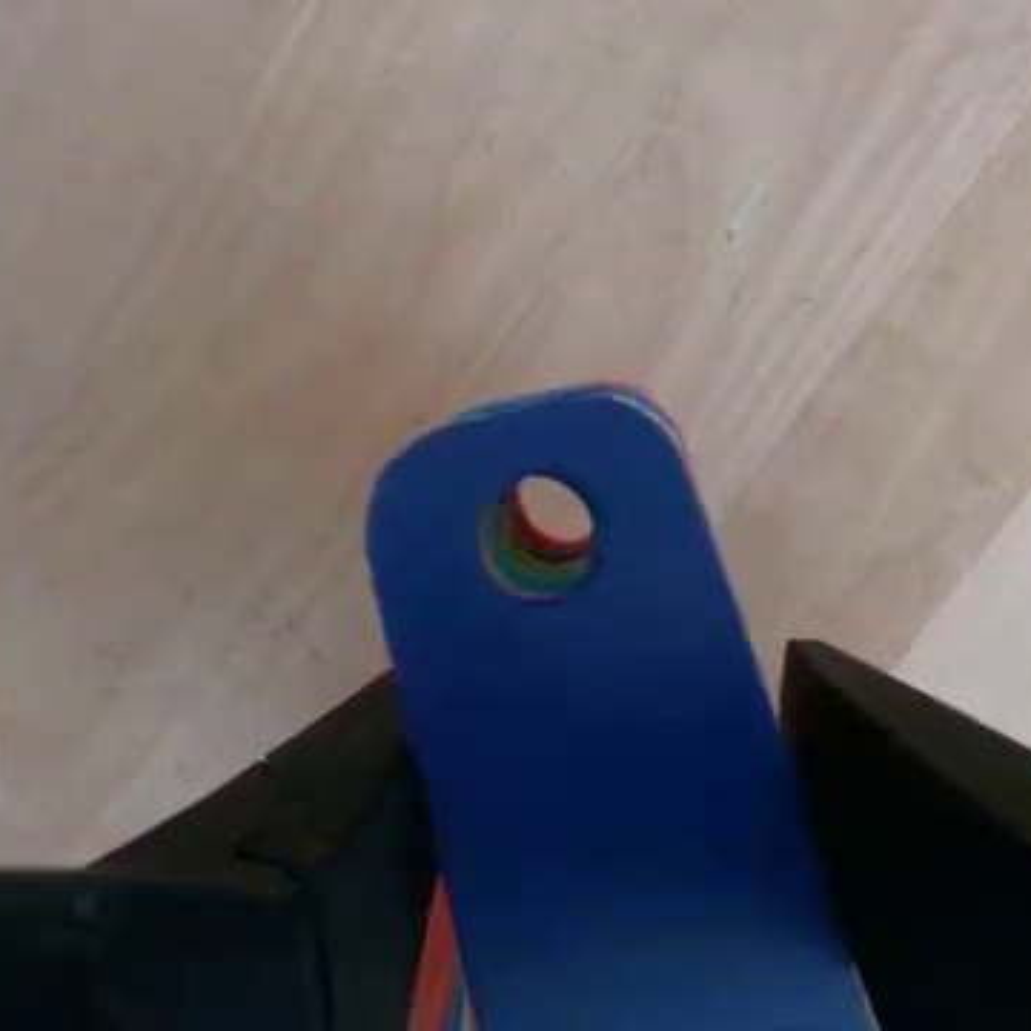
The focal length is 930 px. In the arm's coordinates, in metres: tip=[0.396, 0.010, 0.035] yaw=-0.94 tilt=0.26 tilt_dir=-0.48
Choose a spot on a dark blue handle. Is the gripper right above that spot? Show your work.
Dark blue handle: pixel (579, 660)
Where the gripper would land: (615, 679)
Error right in the image ≈ -0.012 m
Error up in the image ≈ 0.015 m
Image right, in the arm's axes = (cos(yaw), sin(yaw)) = (cos(-0.94), sin(-0.94)) = (0.590, -0.808)
Image up, in the arm's axes = (-sin(yaw), cos(yaw)) = (0.808, 0.590)
Move = error right · image right + error up · image up = -0.012 · (0.590, -0.808) + 0.015 · (0.808, 0.590) = (0.005, 0.019) m
Goal = tip + move = (0.396, 0.010) + (0.005, 0.019) = (0.401, 0.029) m
Distance to move = √(0.005² + 0.019²) = 0.01965 m
Lined up (within 0.02 m)? 0.01965 < 0.02, so yes
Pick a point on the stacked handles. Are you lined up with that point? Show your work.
Stacked handles: pixel (591, 831)
Where the gripper would land: (615, 679)
Error right in the image ≈ -0.012 m
Error up in the image ≈ 0.000 m
Image right, in the arm's axes = (cos(yaw), sin(yaw)) = (cos(-0.94), sin(-0.94)) = (0.590, -0.808)
Image up, in the arm's axes = (-sin(yaw), cos(yaw)) = (0.808, 0.590)
Move = error right · image right + error up · image up = -0.012 · (0.590, -0.808) + 0.000 · (0.808, 0.590) = (-0.007, 0.010) m
Goal = tip + move = (0.396, 0.010) + (-0.007, 0.010) = (0.389, 0.020) m
Distance to move = √((-0.007)² + 0.010²) = 0.012 m
Lined up (within 0.02 m)? 0.012 < 0.02, so yes
